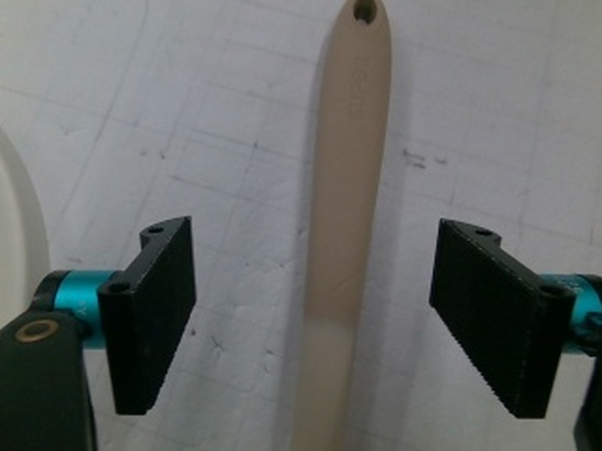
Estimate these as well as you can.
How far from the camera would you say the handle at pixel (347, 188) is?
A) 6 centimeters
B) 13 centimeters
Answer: B
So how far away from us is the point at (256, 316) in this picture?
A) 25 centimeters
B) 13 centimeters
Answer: B
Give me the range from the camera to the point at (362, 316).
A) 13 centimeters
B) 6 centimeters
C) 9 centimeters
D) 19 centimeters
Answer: A
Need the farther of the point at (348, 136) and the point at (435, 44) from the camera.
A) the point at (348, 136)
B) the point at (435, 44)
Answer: B
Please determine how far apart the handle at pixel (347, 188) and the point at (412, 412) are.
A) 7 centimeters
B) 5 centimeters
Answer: A
